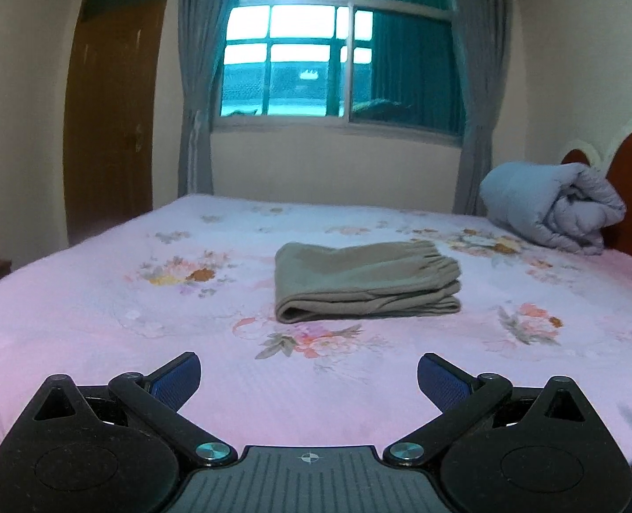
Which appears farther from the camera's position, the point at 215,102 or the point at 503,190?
the point at 215,102

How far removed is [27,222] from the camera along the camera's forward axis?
1635 millimetres

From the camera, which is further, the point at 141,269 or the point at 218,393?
the point at 141,269

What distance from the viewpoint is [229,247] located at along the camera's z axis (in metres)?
0.77

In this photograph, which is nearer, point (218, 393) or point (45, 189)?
point (218, 393)

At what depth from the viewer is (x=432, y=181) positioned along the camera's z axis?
1957 mm

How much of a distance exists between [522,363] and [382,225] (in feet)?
2.56

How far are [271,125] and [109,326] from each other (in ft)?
5.75

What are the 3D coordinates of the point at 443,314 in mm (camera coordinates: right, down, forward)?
(198, 88, 484)

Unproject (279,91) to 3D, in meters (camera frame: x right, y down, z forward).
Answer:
(-0.223, -1.047, 1.913)

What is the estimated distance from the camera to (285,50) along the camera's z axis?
1832 mm

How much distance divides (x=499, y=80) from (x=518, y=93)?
0.685 ft

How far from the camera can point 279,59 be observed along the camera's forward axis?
1850 millimetres

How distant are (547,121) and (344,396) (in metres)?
2.13

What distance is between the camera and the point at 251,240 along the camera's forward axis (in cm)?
84.3

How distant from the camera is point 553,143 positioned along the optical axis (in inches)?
60.37

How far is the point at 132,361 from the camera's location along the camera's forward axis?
317mm

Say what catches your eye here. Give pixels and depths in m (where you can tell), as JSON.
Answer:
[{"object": "pink floral bedsheet", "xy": [89, 324], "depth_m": 0.378}, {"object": "wooden door", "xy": [111, 116], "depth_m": 1.797}, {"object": "olive-grey pants", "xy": [366, 280]}, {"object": "rolled blue-grey quilt", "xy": [554, 209], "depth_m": 0.970}, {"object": "curtained window", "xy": [333, 59]}]
